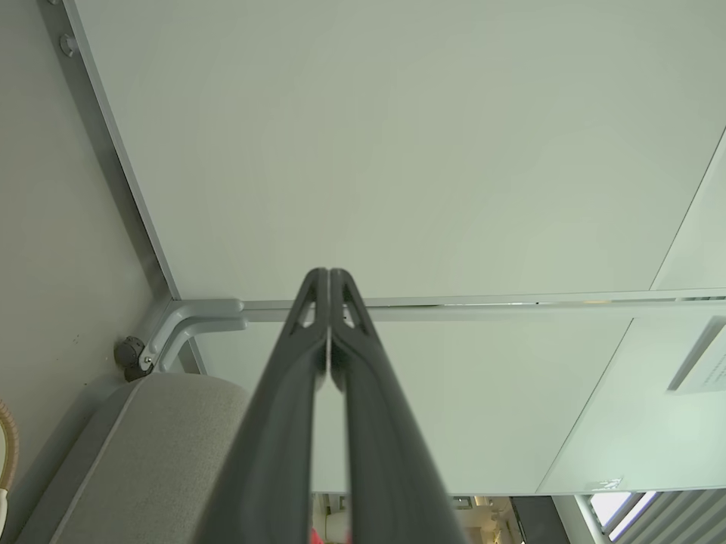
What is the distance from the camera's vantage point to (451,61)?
616 mm

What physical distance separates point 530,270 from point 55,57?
3.447 feet

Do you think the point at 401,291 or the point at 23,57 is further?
the point at 401,291

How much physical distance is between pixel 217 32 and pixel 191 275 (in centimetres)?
52.5

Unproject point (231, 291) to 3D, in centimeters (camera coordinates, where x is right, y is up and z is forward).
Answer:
(-32.1, -4.8, 88.5)

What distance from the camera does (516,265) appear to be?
0.879 meters

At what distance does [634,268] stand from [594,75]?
18.51 inches

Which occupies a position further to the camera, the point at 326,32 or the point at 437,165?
the point at 437,165

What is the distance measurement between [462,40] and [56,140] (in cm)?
71.7

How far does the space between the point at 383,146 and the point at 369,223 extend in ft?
0.545

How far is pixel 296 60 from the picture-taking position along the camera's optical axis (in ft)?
1.965

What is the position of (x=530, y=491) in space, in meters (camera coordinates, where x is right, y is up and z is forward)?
(0.662, -0.873, 1.553)

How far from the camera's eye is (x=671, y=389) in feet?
3.929

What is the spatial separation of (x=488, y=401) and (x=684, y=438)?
775 mm

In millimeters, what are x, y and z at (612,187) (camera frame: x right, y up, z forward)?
(489, 168, 771)

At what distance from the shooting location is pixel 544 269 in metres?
0.888

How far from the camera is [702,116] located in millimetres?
691

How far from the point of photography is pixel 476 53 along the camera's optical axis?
0.610 m

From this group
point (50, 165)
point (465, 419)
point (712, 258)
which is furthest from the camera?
point (465, 419)

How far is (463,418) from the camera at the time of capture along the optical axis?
1239 mm

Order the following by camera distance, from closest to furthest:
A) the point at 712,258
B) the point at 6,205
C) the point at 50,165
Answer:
the point at 6,205 → the point at 50,165 → the point at 712,258

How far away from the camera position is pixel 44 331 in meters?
0.562

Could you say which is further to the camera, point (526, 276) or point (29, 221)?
point (526, 276)
